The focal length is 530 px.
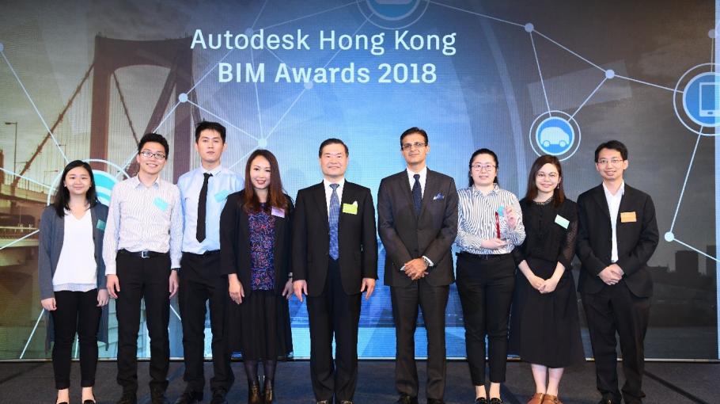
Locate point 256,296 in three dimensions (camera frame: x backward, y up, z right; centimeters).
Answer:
(-312, -55, -60)

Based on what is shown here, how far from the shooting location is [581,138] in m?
4.44

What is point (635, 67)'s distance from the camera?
4.45m

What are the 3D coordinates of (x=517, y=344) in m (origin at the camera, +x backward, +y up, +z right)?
(-3.19, -0.85, 0.94)

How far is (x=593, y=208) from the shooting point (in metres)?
3.27

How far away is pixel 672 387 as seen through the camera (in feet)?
11.9

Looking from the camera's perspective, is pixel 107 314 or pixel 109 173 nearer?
pixel 107 314

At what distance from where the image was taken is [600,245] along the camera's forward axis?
322cm

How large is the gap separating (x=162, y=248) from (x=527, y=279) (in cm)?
218

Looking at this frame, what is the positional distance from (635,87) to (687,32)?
645 mm

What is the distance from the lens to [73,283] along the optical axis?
10.1 ft

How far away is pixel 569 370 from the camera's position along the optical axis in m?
3.90

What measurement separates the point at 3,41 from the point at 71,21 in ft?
1.90

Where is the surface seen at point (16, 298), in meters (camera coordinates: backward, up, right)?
(-4.36, -0.78, -2.81)

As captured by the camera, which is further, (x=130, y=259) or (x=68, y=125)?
(x=68, y=125)

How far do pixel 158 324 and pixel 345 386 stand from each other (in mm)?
1179

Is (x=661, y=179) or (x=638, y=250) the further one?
(x=661, y=179)

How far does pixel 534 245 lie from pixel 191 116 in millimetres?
2917

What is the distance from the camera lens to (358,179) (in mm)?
4445

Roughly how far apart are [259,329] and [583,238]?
2040mm

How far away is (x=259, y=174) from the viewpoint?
310cm
